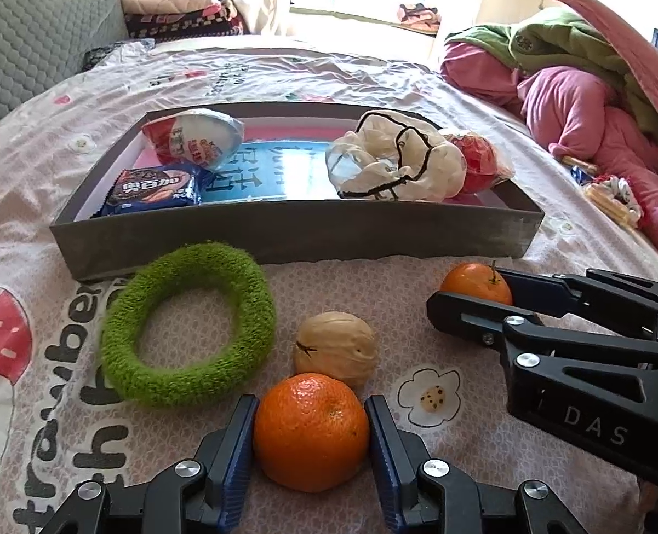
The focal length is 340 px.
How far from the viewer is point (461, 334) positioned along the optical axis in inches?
5.40

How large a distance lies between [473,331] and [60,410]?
17.4 centimetres

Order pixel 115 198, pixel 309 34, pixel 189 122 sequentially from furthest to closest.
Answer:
1. pixel 309 34
2. pixel 189 122
3. pixel 115 198

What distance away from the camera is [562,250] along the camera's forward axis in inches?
9.90

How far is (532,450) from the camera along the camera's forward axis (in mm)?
114

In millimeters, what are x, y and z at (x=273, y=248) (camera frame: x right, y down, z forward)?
(-28, -10, 172)

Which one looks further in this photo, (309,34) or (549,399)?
(309,34)

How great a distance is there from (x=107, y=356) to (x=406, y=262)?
0.157m

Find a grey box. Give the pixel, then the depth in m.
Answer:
[299,240], 0.173 m

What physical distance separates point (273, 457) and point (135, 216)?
12.3cm

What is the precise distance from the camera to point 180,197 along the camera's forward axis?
163 millimetres

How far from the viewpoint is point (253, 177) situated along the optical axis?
241 mm

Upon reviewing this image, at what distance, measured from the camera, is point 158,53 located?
76.3 cm

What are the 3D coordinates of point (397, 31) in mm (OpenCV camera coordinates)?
(608, -2102, 2407)

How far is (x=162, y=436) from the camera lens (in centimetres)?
10.3

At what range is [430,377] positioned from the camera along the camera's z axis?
0.463ft

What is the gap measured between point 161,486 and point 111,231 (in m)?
0.127

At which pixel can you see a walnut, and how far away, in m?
(335, 347), 0.123 m

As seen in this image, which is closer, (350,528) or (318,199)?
(350,528)

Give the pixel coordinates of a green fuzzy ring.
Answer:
(190,325)
